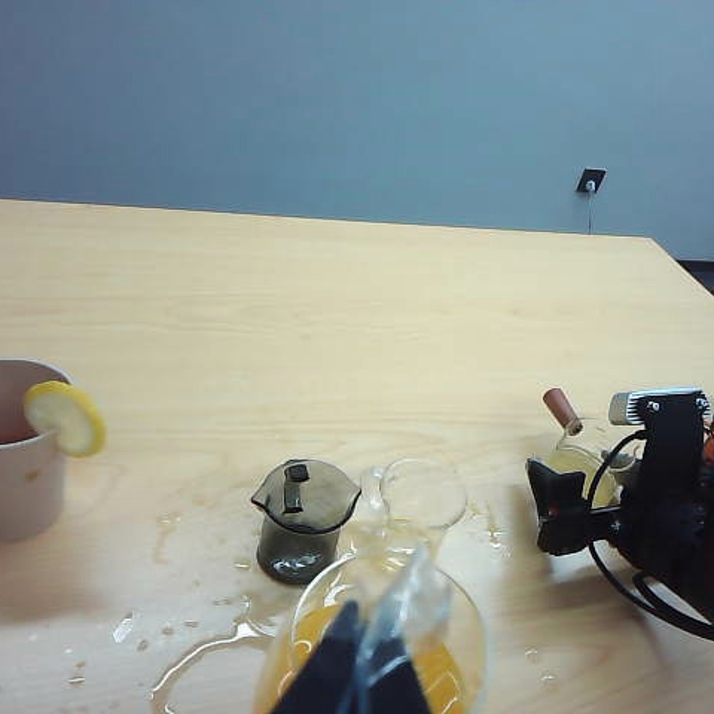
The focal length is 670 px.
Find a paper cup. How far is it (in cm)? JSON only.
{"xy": [3, 469], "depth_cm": 36.8}
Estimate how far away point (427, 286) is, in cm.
77.4
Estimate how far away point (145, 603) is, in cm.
40.7
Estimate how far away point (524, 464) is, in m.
0.58
